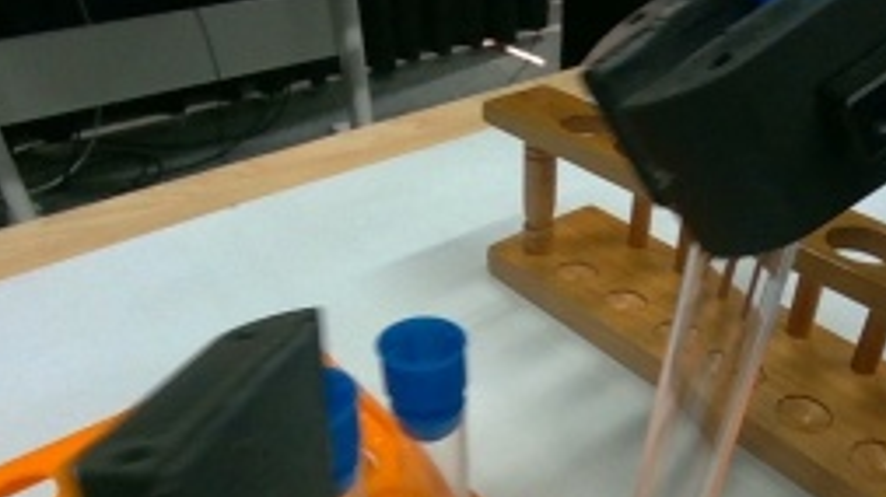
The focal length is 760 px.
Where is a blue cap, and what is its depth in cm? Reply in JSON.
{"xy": [418, 344], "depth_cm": 14.0}
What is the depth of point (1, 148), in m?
1.413
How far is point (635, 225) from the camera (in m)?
0.354
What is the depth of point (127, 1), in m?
1.767
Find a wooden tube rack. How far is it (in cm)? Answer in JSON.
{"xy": [831, 425], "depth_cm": 26.8}
